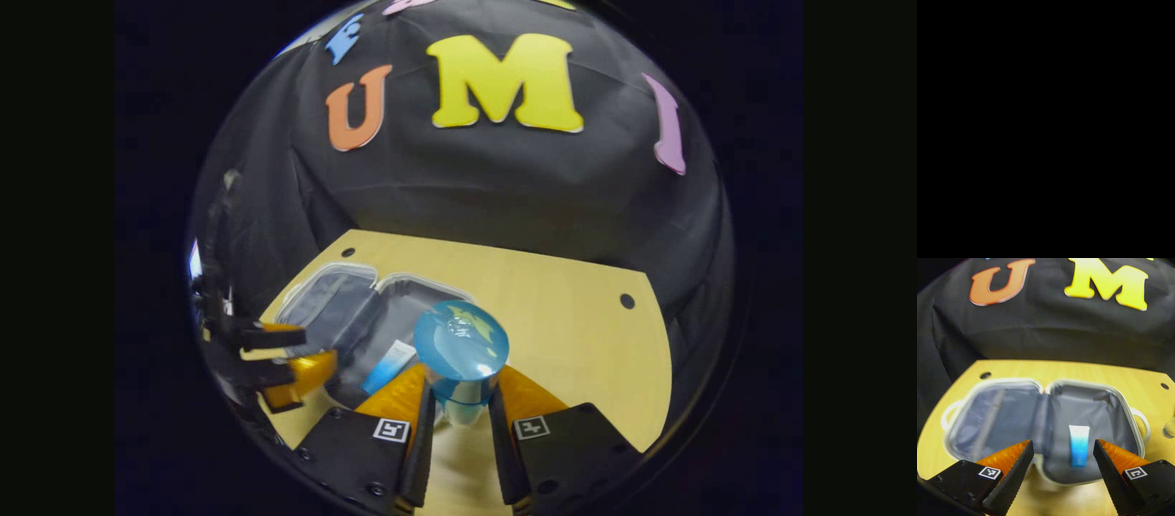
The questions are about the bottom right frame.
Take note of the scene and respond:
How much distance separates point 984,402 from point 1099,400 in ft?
1.06

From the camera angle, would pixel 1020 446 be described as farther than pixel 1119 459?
Yes

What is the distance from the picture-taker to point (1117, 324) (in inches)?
15.28

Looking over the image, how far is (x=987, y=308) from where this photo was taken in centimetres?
41.1

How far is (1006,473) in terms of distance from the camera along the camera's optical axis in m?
0.07

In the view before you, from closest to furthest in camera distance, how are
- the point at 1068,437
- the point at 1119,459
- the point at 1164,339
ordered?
1. the point at 1119,459
2. the point at 1068,437
3. the point at 1164,339

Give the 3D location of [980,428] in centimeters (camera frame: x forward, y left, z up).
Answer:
(25.0, 15.6, -10.4)

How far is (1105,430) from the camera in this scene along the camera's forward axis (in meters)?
0.26

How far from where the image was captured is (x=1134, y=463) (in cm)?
6.8

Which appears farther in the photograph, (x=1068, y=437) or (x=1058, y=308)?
(x=1058, y=308)

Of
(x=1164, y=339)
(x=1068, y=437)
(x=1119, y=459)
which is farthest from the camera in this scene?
(x=1164, y=339)

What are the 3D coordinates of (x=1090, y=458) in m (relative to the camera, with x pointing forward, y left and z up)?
(0.202, -0.083, -0.163)

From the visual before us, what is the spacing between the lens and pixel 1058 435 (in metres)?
0.26

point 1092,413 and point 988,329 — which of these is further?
point 988,329

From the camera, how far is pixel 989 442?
0.731 ft

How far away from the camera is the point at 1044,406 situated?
27.8 cm

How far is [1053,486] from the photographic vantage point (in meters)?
0.17

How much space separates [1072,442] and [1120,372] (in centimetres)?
43.1

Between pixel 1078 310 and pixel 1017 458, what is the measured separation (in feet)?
1.70

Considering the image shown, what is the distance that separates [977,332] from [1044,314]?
0.34m

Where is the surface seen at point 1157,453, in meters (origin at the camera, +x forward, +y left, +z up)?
(0.181, -0.275, -0.197)

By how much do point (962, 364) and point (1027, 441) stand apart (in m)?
0.72

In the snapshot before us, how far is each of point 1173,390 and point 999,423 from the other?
708 mm
